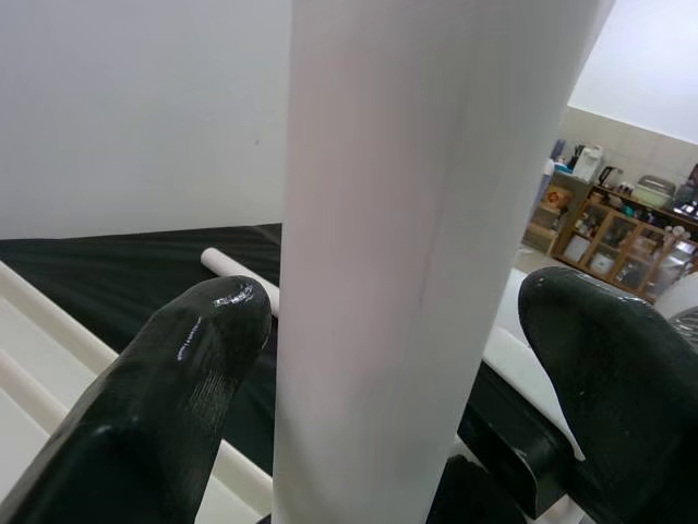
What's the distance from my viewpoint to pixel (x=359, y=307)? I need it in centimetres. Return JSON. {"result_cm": 7.1}
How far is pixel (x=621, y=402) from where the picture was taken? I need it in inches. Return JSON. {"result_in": 2.7}
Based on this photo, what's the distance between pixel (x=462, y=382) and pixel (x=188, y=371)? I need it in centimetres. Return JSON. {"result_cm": 5.1}
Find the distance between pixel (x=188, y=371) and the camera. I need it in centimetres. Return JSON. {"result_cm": 6.4}
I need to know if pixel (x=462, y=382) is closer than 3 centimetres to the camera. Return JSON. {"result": false}
